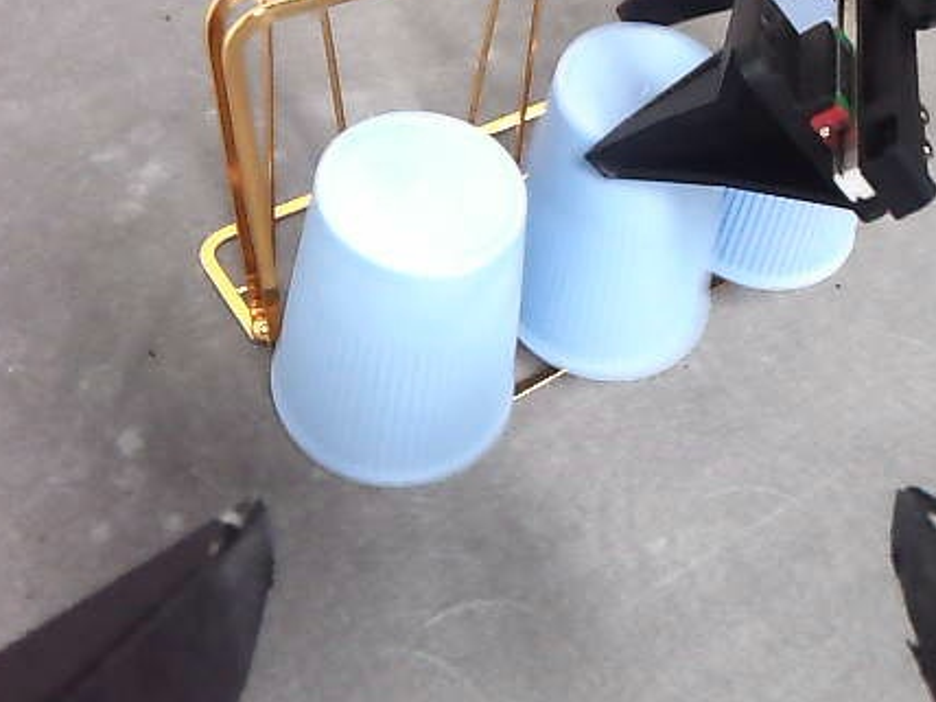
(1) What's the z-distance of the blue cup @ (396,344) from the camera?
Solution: Looks like 27.1 centimetres.
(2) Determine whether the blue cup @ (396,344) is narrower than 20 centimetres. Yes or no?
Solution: yes
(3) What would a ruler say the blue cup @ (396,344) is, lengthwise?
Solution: around 11.8 centimetres
